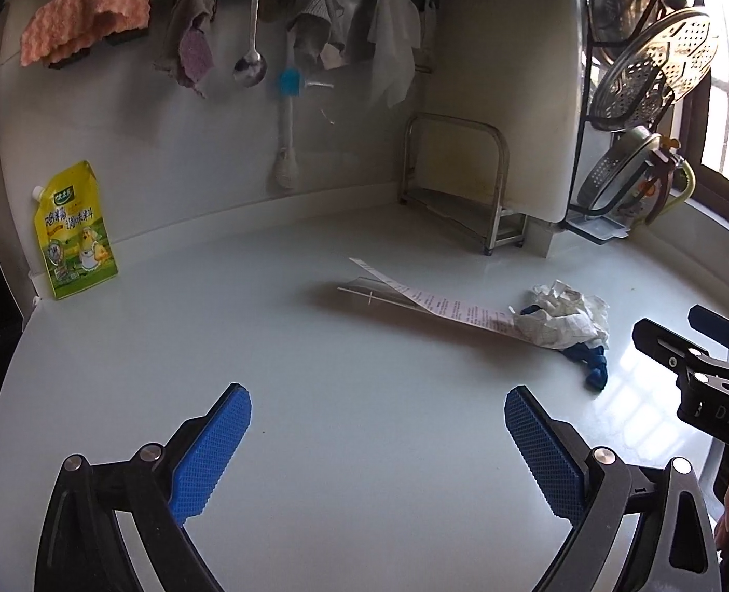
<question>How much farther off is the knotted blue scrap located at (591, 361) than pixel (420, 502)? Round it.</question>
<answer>roughly 7 cm</answer>
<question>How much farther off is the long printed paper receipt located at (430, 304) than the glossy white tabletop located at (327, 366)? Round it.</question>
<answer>roughly 4 cm</answer>
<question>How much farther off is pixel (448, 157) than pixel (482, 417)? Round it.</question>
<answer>roughly 22 cm</answer>
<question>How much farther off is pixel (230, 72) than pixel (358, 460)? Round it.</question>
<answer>roughly 14 cm</answer>
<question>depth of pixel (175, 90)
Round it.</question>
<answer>roughly 31 cm</answer>
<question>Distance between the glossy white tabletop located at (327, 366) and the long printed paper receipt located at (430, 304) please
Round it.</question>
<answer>roughly 11 cm</answer>
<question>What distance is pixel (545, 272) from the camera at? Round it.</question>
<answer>roughly 37 cm</answer>
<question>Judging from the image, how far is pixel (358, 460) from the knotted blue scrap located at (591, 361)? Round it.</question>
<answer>roughly 22 cm</answer>
